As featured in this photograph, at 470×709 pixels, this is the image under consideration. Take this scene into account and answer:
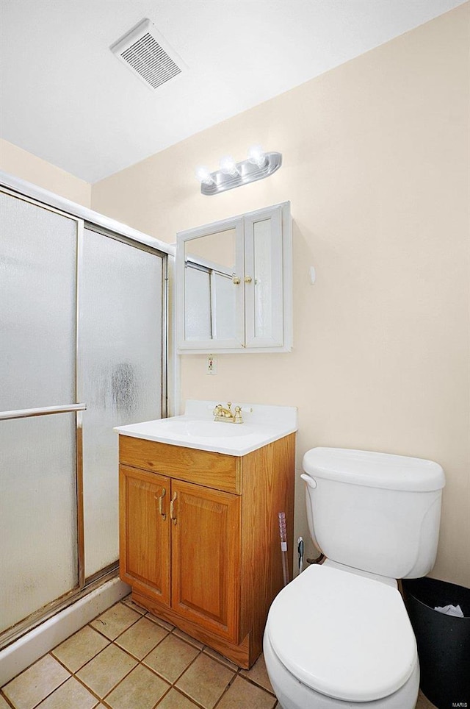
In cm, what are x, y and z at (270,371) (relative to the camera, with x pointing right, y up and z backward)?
(18, -8, -178)

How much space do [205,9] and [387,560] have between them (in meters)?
2.19

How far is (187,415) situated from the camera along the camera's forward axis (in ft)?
6.76

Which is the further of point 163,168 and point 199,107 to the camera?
point 163,168

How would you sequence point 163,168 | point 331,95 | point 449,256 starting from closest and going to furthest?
point 449,256 → point 331,95 → point 163,168

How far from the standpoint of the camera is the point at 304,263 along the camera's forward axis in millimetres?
1693

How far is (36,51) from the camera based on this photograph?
5.05ft

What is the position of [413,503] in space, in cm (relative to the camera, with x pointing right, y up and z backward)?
(62, -51, -120)

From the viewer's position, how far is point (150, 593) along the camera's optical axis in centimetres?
154

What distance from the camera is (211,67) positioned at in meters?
1.63

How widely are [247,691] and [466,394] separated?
1.36 m

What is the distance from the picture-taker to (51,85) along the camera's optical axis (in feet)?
5.65

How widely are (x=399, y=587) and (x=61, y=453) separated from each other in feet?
4.82

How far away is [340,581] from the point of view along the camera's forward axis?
1.13 metres

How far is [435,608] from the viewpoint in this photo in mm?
1267

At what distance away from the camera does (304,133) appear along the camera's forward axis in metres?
1.71

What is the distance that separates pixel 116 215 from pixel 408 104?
1.85 m

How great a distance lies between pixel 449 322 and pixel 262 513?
3.47ft

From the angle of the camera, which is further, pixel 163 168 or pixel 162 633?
pixel 163 168

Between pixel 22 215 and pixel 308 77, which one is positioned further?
pixel 308 77

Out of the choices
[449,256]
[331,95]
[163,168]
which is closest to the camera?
[449,256]

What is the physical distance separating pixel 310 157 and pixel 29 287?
1.42 metres

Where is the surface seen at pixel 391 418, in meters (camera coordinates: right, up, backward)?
(0.66, -0.27, -1.45)
